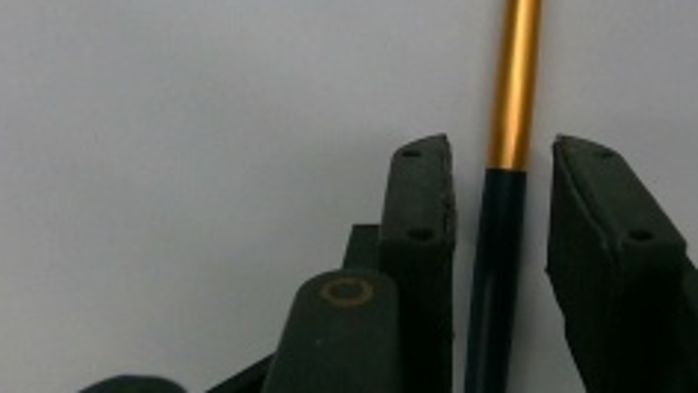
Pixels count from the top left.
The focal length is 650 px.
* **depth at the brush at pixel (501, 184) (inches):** 4.4
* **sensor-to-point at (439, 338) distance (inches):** 3.0
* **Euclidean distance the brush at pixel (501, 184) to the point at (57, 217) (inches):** 3.3
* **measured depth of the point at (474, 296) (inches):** 4.6
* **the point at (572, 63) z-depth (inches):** 4.5
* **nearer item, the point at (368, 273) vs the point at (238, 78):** point at (368, 273)
